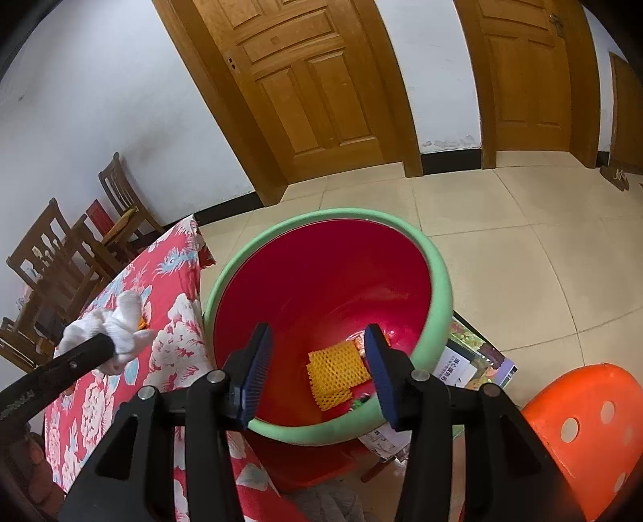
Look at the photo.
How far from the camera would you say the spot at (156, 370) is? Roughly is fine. Approx. 19 centimeters.
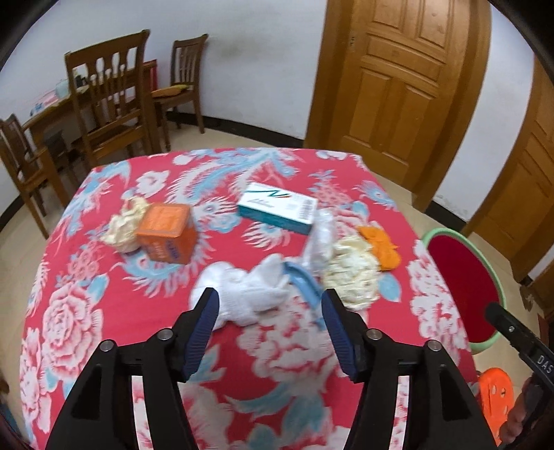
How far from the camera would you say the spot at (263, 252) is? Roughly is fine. Approx. 23 centimeters.
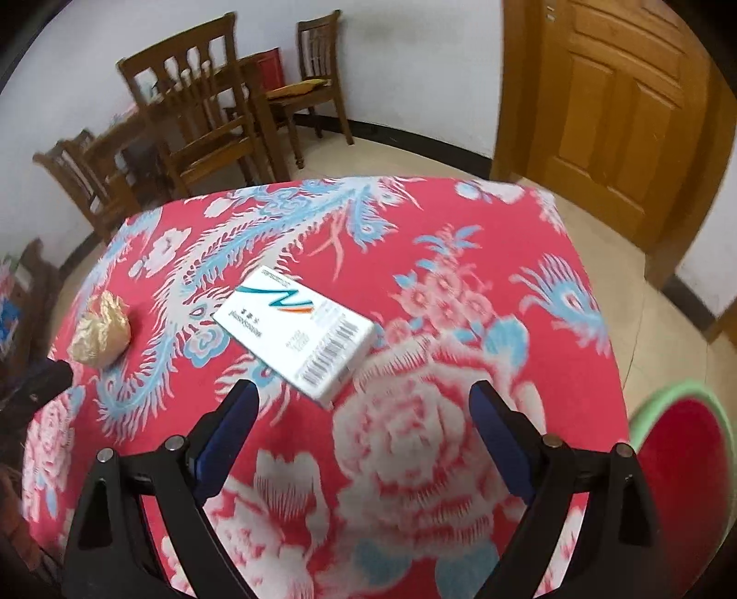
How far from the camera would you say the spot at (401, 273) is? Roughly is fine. Approx. 19 centimeters.
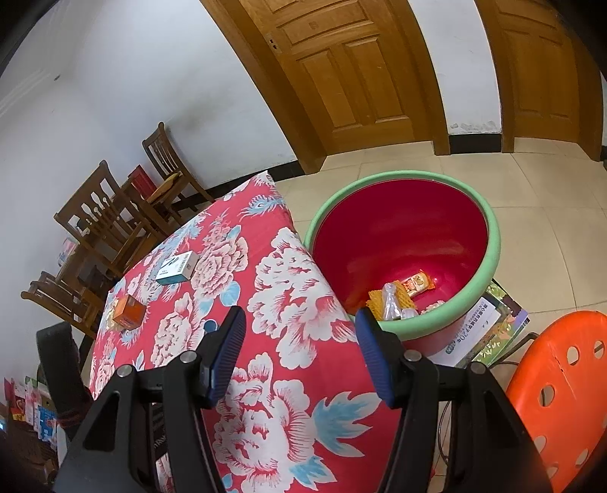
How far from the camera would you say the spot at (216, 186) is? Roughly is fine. Approx. 195 centimeters.
